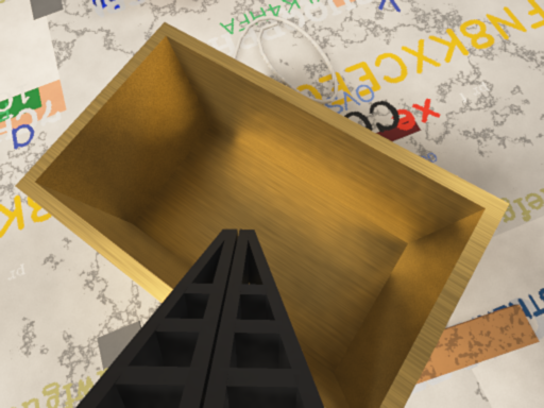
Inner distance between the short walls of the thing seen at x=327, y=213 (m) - 0.174 m
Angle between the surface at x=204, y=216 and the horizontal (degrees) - 0 degrees
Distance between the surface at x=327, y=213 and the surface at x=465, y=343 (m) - 0.119 m
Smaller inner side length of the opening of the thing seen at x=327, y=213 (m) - 0.098 m
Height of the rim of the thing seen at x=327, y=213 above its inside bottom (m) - 0.090 m
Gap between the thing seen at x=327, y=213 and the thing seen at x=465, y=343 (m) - 0.013 m
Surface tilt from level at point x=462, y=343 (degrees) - 0 degrees
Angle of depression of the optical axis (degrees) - 73 degrees
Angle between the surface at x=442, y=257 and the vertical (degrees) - 0 degrees
